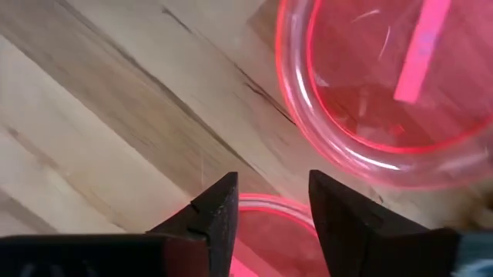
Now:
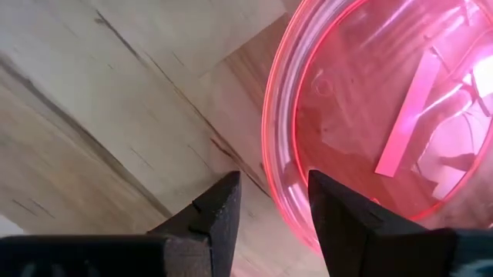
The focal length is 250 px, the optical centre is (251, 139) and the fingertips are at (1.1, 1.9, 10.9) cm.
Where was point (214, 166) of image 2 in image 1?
[250, 103]
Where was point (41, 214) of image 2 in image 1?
[149, 144]
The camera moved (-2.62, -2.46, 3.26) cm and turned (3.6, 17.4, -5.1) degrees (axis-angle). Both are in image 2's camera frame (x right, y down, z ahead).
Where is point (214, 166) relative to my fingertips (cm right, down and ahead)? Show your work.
Match in image 1: (250, 103)
Lens distortion: small
Corrected for the turn = (250, 103) rotated by (-3.6, -17.4, 5.1) degrees = (175, 114)
Shift in y = 114 - 166 = -52 px
Pixels from centre = 114 - 139 = -25 px
Depth = (focal length × move down - pixels from centre × move ahead) / shift = (250 × (-2.46) - (-25) × 3.26) / (-52) = (-615 - (-81.5)) / (-52) = -533.5 / (-52) = 10.3 cm
Right of the camera = (x - centre x) × depth / focal length = (214 - 251) × 10.3 / 250 = -1.5 cm
Down from the camera = (y - centre y) × depth / focal length = (166 - 139) × 10.3 / 250 = 1.1 cm
From the fingertips = (right, down, depth) - fingertips = (-1.5, 1.1, 10.3) - (1.1, 1.9, 10.9) = (-2.6, -0.8, -0.6) cm
Between the fingers? maybe
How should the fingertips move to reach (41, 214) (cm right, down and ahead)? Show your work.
Match in image 1: (149, 144)
Lens distortion: small
Corrected for the turn = (149, 144) rotated by (-3.6, -17.4, 5.1) degrees = (43, 148)
Shift in y = 148 - 214 = -66 px
Pixels from centre = 148 - 139 = 9 px
Depth = (focal length × move down - pixels from centre × move ahead) / shift = (250 × (-2.46) - 9 × 3.26) / (-66) = (-615 - 29.34) / (-66) = -644.34 / (-66) = 9.8 cm
Right of the camera = (x - centre x) × depth / focal length = (41 - 251) × 9.8 / 250 = -8.2 cm
Down from the camera = (y - centre y) × depth / focal length = (214 - 139) × 9.8 / 250 = 2.9 cm
From the fingertips = (right, down, depth) - fingertips = (-8.2, 2.9, 9.8) - (1.1, 1.9, 10.9) = (-9.3, 1.0, -1.1) cm
Between the fingers? no
